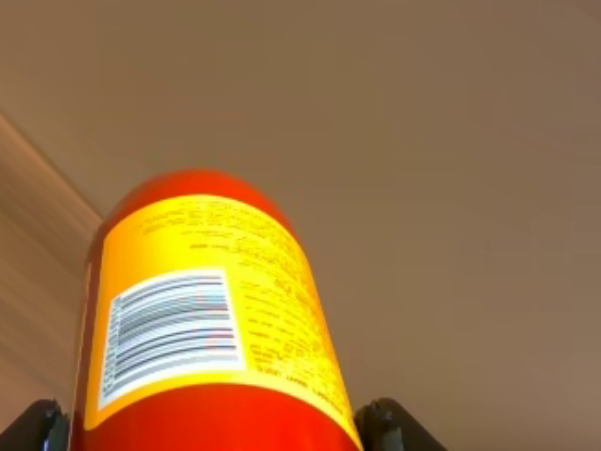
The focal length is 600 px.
the point at (337,45) depth:
563mm
measured depth of the point at (361,359):
840mm
the point at (489,368) range from camera:
803mm
depth of the point at (222,448):
73mm
measured distance the point at (222,448) to the point at (202,431):
3mm
the point at (43,413) depth (from camera):
80mm
